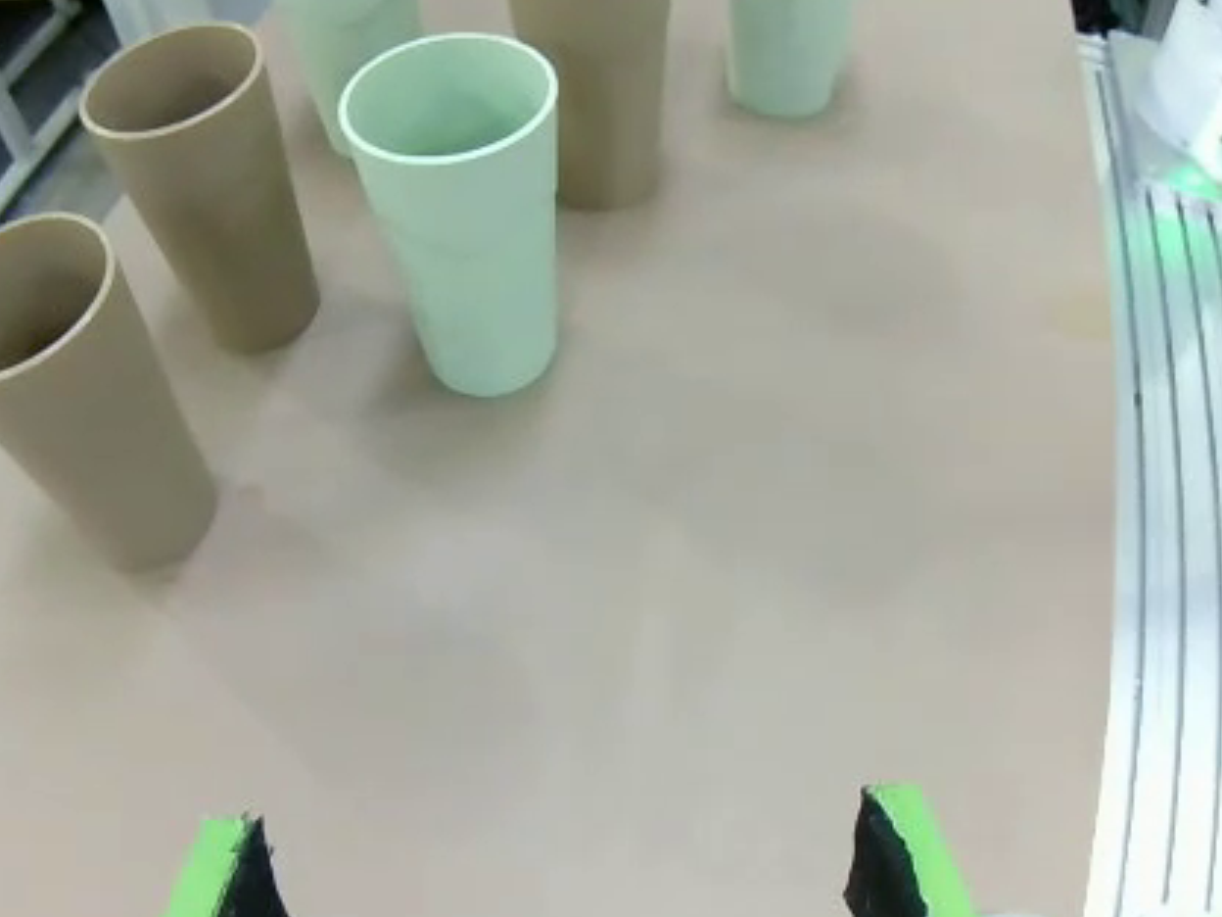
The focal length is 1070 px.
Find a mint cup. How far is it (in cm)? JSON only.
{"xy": [447, 121], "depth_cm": 46.0}
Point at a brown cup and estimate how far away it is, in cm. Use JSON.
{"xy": [227, 183], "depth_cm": 45.8}
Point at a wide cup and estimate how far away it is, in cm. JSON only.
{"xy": [142, 492], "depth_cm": 44.9}
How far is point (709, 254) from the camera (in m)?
0.558
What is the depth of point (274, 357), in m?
0.559
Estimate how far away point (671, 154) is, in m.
0.605
